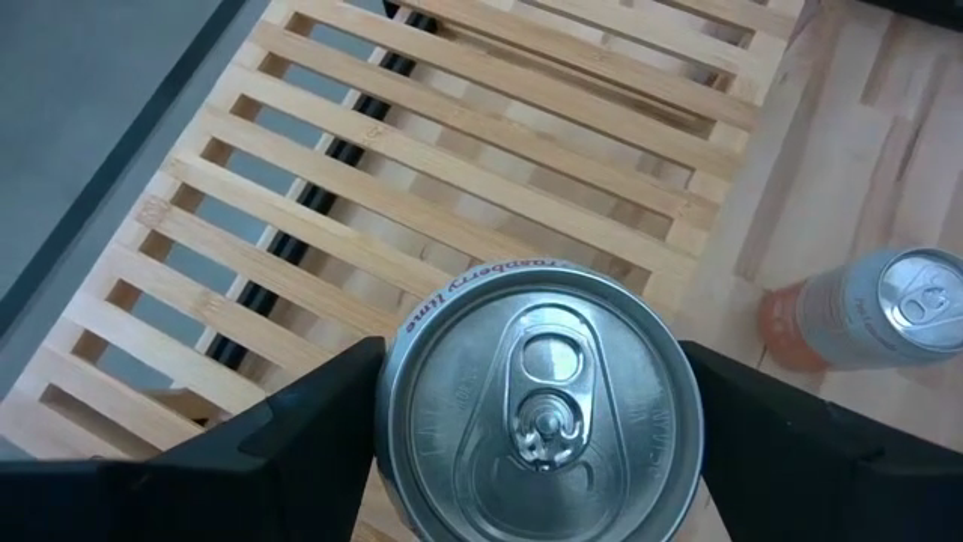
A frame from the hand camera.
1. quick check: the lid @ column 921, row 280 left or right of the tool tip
right
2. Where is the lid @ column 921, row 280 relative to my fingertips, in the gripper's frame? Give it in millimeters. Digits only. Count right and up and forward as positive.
(215, -32, 138)
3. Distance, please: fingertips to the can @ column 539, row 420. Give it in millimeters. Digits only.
27
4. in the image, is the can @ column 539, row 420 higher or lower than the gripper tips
lower
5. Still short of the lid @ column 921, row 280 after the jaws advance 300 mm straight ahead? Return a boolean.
false
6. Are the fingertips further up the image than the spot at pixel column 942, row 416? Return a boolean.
true
